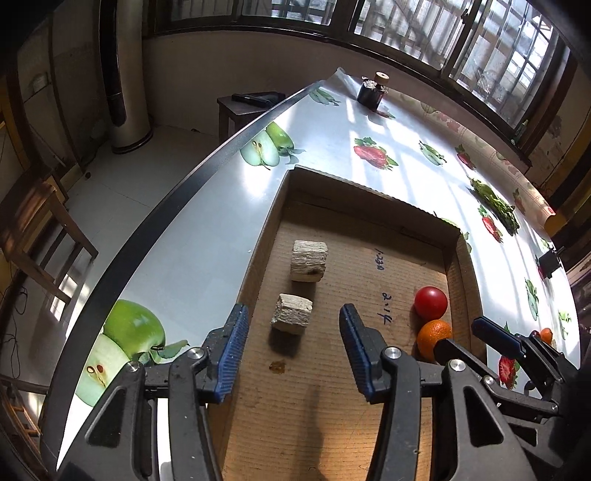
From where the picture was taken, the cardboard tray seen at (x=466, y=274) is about 18.5 cm away.
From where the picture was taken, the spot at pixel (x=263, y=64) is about 93.5 cm away.
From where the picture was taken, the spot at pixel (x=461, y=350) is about 10.0 cm away.
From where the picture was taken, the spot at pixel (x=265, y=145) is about 23.5 cm away.
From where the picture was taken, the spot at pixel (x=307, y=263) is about 15.5 cm away.
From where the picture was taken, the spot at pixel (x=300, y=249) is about 15.7 cm away.
